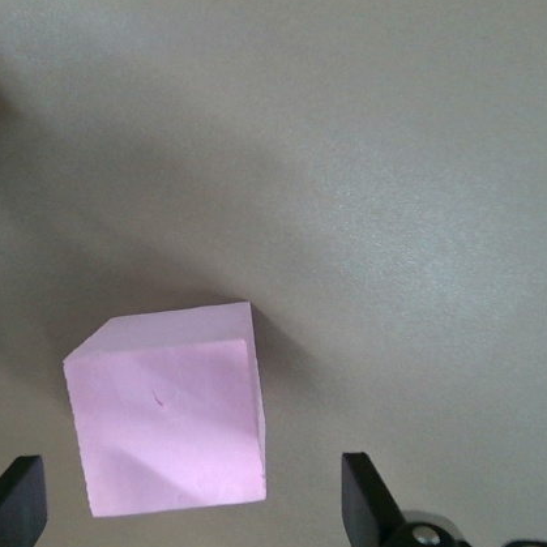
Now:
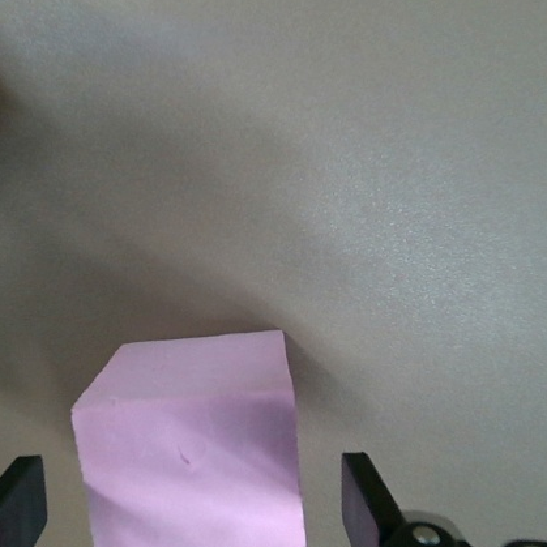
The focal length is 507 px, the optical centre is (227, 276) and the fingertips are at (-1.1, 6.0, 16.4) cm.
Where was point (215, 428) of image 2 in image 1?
[182, 375]
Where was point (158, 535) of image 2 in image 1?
[138, 468]
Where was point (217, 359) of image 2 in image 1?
[189, 324]
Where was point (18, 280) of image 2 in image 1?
[20, 263]
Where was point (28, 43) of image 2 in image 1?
[24, 60]
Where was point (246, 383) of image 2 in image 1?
[209, 338]
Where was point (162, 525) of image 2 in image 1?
[141, 458]
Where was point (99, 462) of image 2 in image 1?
[88, 405]
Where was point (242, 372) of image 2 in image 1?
[207, 332]
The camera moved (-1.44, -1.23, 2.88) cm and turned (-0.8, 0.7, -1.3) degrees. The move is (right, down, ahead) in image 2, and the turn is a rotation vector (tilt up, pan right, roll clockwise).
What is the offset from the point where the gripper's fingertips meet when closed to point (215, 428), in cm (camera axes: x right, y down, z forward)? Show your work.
In image 1: (182, 375)
Lens distortion: small
With the camera's turn undone = (182, 375) rotated by (0.8, -0.7, 1.3) degrees = (174, 367)
Shift in y = 367 - 428 = -61 px
Pixels from centre = 367 - 276 = 91 px
Depth = (focal length * move down - pixels from centre * move ahead) / shift = (507 * (-1.23) - 91 * 2.88) / (-61) = (-623.61 - 262.08) / (-61) = -885.69 / (-61) = 14.5 cm
Right of the camera = (x - centre x) * depth / focal length = (215 - 227) * 14.5 / 507 = -0.3 cm
Down from the camera = (y - centre y) * depth / focal length = (428 - 276) * 14.5 / 507 = 4.3 cm
From the fingertips = (right, down, depth) - fingertips = (-0.3, 4.3, 14.5) - (-1.1, 6.0, 16.4) = (0.8, -1.7, -1.9) cm
Is that point where the fingertips would close? maybe
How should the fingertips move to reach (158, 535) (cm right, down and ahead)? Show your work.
In image 1: (138, 468)
Lens distortion: small
With the camera's turn undone = (138, 468) rotated by (0.8, -0.7, 1.3) degrees = (128, 458)
Shift in y = 458 - 535 = -77 px
Pixels from centre = 458 - 276 = 182 px
Depth = (focal length * move down - pixels from centre * move ahead) / shift = (507 * (-1.23) - 182 * 2.88) / (-77) = (-623.61 - 524.16) / (-77) = -1147.77 / (-77) = 14.9 cm
Right of the camera = (x - centre x) * depth / focal length = (158 - 227) * 14.9 / 507 = -2.0 cm
Down from the camera = (y - centre y) * depth / focal length = (535 - 276) * 14.9 / 507 = 7.6 cm
From the fingertips = (right, down, depth) - fingertips = (-2.0, 7.6, 14.9) - (-1.1, 6.0, 16.4) = (-0.9, 1.6, -1.5) cm
Is that point where the fingertips would close? maybe
